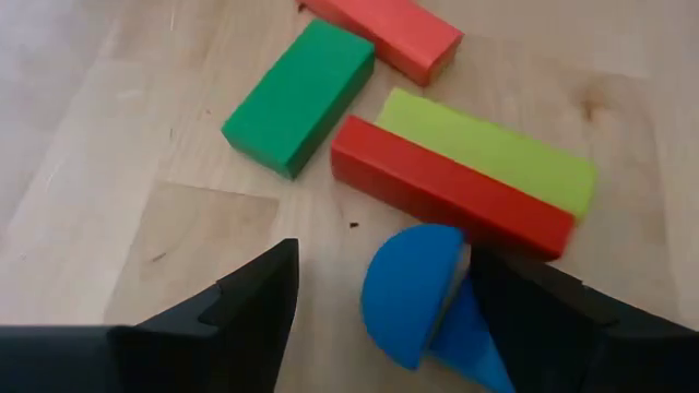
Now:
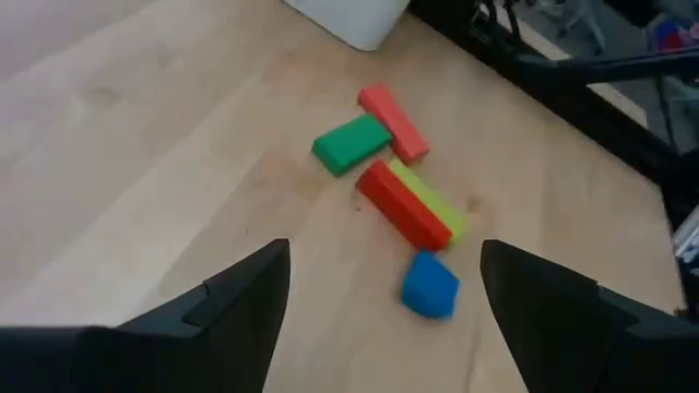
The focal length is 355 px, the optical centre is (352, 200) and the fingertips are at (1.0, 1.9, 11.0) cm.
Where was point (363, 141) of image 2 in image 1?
[320, 87]
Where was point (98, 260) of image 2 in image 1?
out of view
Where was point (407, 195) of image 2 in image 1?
[438, 170]
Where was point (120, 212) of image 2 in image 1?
out of view
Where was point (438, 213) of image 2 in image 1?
[523, 181]
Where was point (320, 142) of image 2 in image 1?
[233, 135]
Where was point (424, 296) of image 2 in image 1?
out of view
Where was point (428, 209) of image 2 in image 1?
[496, 180]
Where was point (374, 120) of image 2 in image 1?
[329, 27]
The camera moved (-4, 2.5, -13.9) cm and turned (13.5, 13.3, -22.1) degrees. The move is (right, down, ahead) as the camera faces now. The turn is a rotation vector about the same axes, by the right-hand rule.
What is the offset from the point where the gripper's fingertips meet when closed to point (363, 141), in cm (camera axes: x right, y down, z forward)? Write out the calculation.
In image 1: (320, 87)
Lens distortion: small
With the camera's turn undone = (320, 87) rotated by (-13.5, -13.3, 22.1) degrees = (269, 151)
Parallax in x = 269 - 363 = -94 px
Pixels from centre = 269 - 352 = -83 px
Depth = (focal length * move right - pixels from centre * move ahead) / parallax = (355 * (-4) - (-83) * (-13.9)) / (-94) = (-1420 - 1153.7) / (-94) = -2573.7 / (-94) = 27.4 cm
Right of the camera = (x - centre x) * depth / focal length = (363 - 352) * 27.4 / 355 = 0.8 cm
Down from the camera = (y - centre y) * depth / focal length = (141 - 200) * 27.4 / 355 = -4.6 cm
From the fingertips = (right, down, depth) - fingertips = (0.8, -4.6, 27.4) - (1.0, 1.9, 11.0) = (-0.2, -6.5, 16.4) cm
Is that point where the fingertips would close? no
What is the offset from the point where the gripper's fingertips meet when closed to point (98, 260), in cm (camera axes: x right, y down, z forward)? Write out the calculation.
In image 1: out of view, so can't triangulate
Estimated depth: about 17.8 cm
Right of the camera: about -12.9 cm
Down from the camera: about 3.1 cm
From the fingertips = (right, down, depth) - fingertips = (-12.9, 3.1, 17.8) - (1.0, 1.9, 11.0) = (-13.9, 1.2, 6.8) cm
Is that point where the fingertips would close? no
